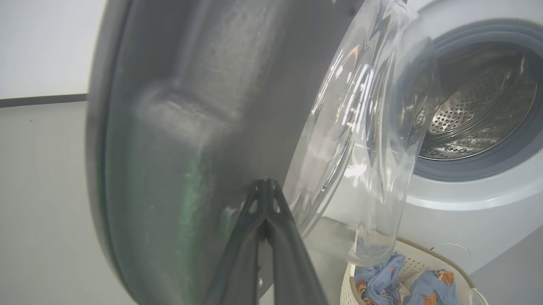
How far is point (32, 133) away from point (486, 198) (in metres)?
1.59

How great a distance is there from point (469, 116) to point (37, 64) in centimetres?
187.5

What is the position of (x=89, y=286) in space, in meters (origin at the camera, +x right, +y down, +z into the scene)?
(-0.407, 0.316, 0.459)

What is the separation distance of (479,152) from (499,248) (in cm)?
28.7

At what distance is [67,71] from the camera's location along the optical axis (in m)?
1.08

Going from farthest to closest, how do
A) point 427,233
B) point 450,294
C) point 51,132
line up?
point 51,132 > point 427,233 > point 450,294

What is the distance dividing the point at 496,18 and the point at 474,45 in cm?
4.9

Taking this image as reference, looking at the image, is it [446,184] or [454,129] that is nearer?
[446,184]

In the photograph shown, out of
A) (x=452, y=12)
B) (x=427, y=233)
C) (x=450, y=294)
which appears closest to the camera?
(x=452, y=12)

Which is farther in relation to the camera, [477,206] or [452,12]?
[477,206]

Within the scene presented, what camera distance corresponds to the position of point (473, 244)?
1.740ft

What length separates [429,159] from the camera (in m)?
0.49

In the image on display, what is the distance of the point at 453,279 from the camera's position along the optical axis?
1.523 ft

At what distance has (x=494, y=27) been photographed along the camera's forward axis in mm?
325

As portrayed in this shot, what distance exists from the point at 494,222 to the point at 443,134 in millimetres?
284

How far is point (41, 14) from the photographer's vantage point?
916mm

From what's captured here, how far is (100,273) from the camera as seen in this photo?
48.1cm

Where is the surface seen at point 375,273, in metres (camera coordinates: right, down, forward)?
(0.254, 0.300, 0.493)

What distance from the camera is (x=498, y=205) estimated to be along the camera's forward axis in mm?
455

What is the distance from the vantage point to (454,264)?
1.588 ft

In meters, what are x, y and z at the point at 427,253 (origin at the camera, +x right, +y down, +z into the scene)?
(0.399, 0.267, 0.515)

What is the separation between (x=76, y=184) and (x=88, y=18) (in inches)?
32.80

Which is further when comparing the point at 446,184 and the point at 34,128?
the point at 34,128
